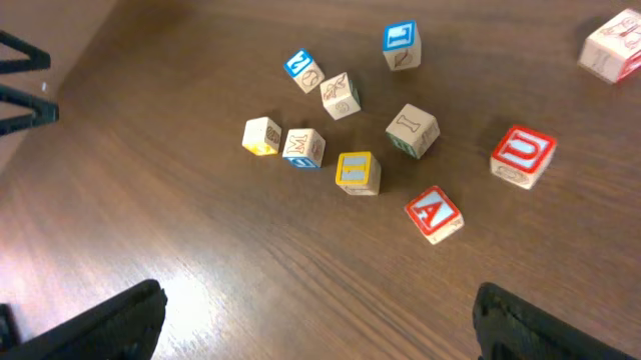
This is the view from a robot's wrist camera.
How much deeper does the point at (210, 126) sit in the image than the point at (478, 245)? Answer in a sentence. Compared with the point at (478, 245), the point at (210, 126) is farther from the lens by 203 mm.
So how far away from us is the point at (531, 68) in this picture? Answer in a sentence. The point at (531, 68) is at a depth of 274 mm.
Guess how far the point at (480, 331) is from the lens. Answer in a sentence. Measured from the camera, the point at (480, 331) is 92 mm away.
Please report the distance between the lens and the point at (242, 251). Answer in a sentence. The estimated depth of the point at (242, 251) from the camera is 345 mm.
depth of the point at (37, 25)
Answer in a sentence. From the viewpoint of this photo, the point at (37, 25) is 708 mm away.
Based on this photo, what's the distance between the point at (242, 251) and the point at (43, 40)? Answer in a sentence. The Euclidean distance from the point at (242, 251) to the point at (43, 40) measures 768 mm.
What's the camera depth reading for the point at (43, 40)? Answer in a sentence. Along the camera's viewing axis, the point at (43, 40) is 727 mm out.
So how far is the point at (480, 331) from the point at (210, 126)? Answer in a sentence. Measured point to point, the point at (480, 331) and the point at (210, 126) are 421 mm apart.
